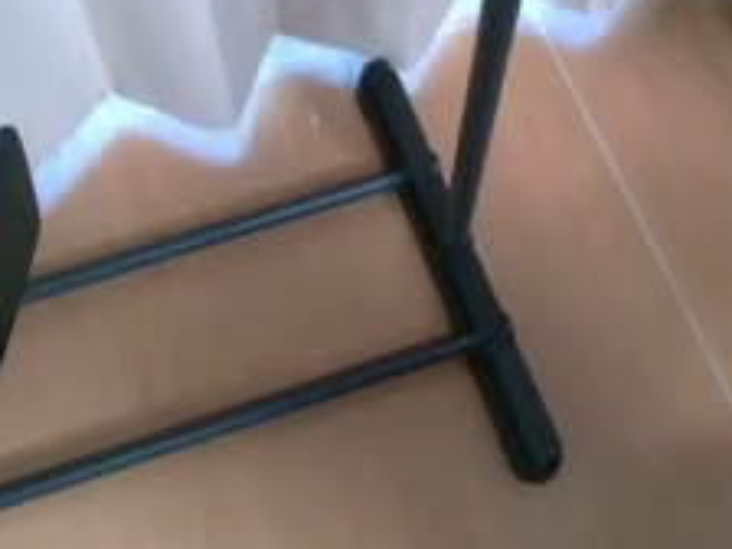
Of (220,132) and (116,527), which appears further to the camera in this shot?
(220,132)

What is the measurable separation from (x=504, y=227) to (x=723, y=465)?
0.269 m

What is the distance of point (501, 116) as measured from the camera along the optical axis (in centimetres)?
101.0

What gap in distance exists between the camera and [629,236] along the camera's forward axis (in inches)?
37.63

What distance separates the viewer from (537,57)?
1.040 m

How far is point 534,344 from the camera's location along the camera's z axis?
0.913 meters

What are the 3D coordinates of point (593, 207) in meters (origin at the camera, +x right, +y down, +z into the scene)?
(0.206, -0.063, 0.969)

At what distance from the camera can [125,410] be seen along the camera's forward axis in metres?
0.891

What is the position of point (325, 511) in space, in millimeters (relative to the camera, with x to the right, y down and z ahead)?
(-32, 184, 856)

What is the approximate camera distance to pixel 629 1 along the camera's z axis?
1073 mm

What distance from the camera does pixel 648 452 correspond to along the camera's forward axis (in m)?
0.874

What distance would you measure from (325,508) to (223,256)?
0.787 ft

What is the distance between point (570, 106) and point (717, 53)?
16.4 centimetres

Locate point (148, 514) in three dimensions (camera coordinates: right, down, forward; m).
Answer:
(-0.171, 0.187, 0.856)

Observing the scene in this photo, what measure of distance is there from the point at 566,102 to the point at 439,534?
0.425 meters

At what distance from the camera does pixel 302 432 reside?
0.881 meters

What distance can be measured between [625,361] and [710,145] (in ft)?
0.783

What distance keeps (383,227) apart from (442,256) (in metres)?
0.067

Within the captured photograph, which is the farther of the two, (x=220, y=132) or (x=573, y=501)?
(x=220, y=132)

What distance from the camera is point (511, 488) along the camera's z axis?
2.830 feet
